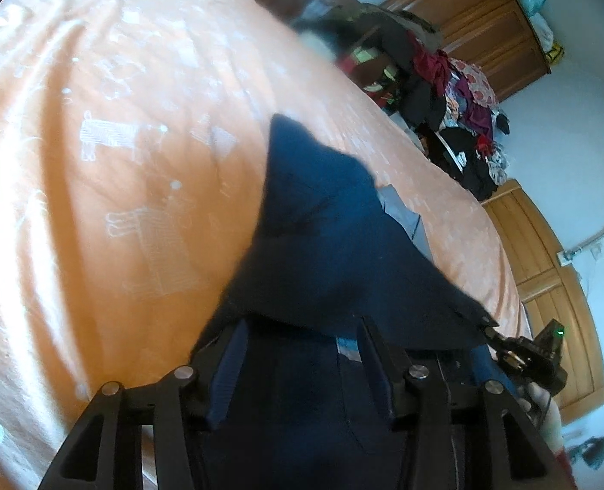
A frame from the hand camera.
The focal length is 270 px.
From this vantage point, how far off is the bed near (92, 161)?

about 10.0 cm

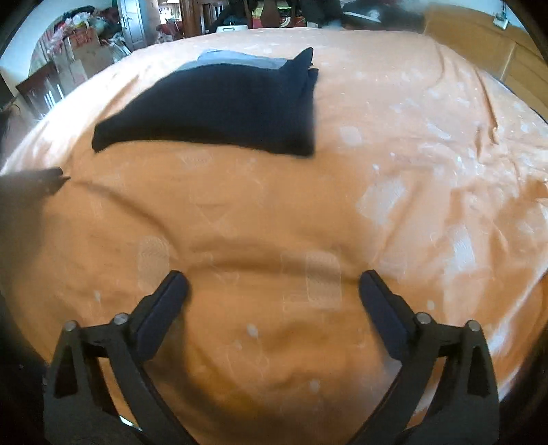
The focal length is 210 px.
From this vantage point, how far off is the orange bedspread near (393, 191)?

about 15.6 cm

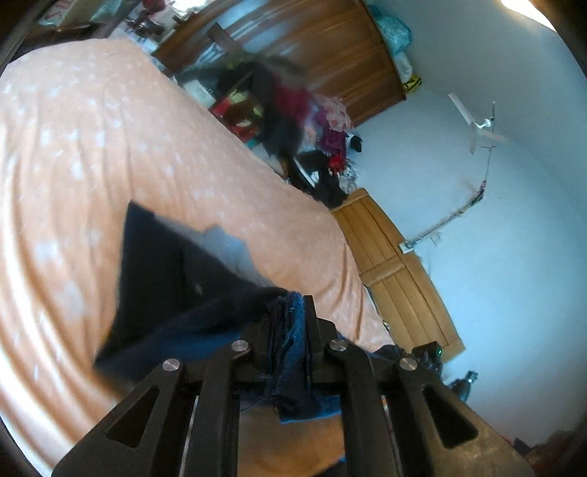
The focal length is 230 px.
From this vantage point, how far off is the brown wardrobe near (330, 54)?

about 157.3 cm

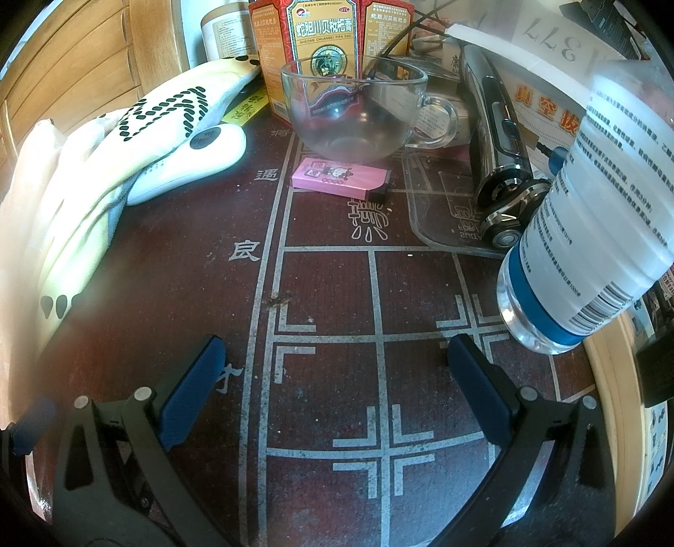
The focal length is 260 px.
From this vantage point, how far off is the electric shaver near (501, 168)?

about 13.3 cm

